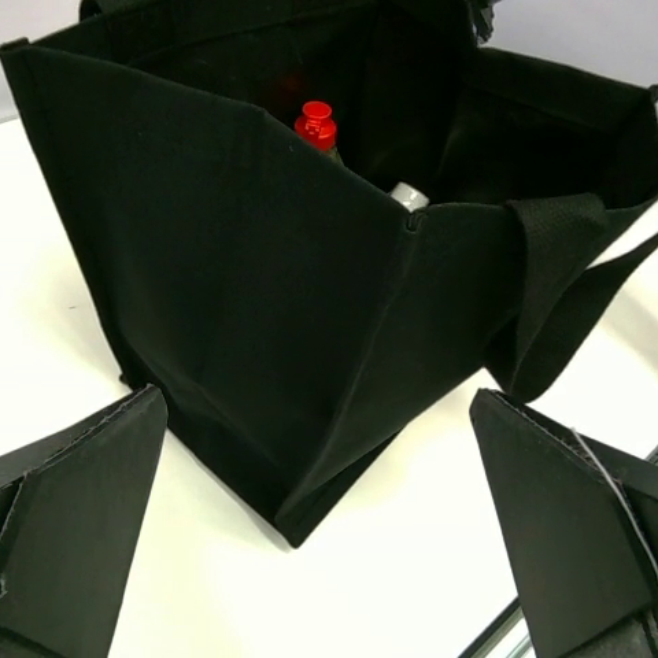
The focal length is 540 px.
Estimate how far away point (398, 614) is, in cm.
39.6
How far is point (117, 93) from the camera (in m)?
0.22
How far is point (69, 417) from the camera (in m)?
0.44
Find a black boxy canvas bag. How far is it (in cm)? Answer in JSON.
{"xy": [300, 314], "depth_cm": 24.8}
